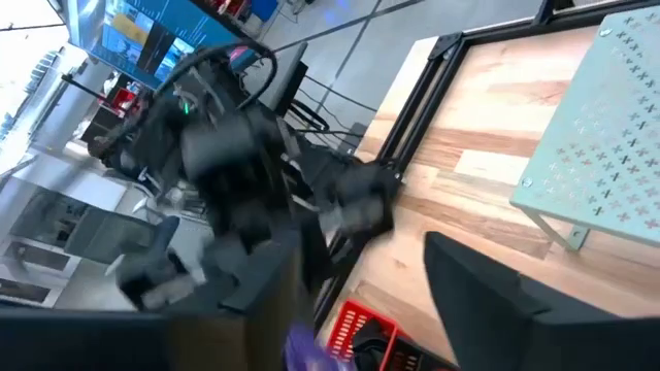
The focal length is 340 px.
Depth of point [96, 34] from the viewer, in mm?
943 mm, roughly.
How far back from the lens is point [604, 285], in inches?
13.8 in, roughly.
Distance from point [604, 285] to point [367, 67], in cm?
Just about 264.5 cm.
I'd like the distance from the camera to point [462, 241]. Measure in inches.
Its depth is about 19.5 in.
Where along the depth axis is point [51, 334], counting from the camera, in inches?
Approximately 1.4 in.
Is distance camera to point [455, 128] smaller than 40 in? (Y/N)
Y.
